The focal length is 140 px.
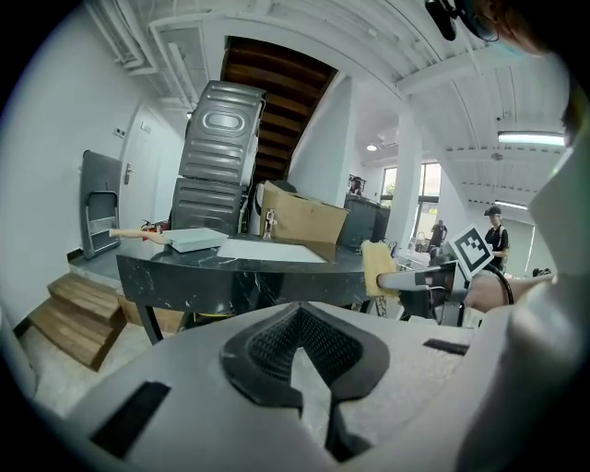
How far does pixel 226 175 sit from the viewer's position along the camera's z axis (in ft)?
2.97

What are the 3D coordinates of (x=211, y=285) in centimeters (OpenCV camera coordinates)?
(-22.1, 13.3, 31.9)

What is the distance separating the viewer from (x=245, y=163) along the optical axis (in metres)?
0.95

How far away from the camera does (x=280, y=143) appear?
2013 mm

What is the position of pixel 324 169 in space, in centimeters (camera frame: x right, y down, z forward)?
(31.2, -73.8, 146.9)

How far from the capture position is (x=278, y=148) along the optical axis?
2.20 meters

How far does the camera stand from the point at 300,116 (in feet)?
5.31

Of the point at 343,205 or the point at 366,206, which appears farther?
the point at 366,206

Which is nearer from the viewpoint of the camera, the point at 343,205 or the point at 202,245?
the point at 202,245

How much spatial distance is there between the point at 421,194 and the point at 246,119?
6138mm

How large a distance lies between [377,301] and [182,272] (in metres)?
1.32

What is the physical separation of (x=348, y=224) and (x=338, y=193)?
39.2 cm

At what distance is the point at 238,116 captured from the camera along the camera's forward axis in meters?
0.82

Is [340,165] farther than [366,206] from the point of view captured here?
No

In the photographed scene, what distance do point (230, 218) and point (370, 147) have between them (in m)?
3.96

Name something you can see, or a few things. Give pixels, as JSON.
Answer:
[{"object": "pan", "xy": [192, 239]}]

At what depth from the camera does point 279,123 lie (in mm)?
1681

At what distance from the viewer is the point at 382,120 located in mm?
2062
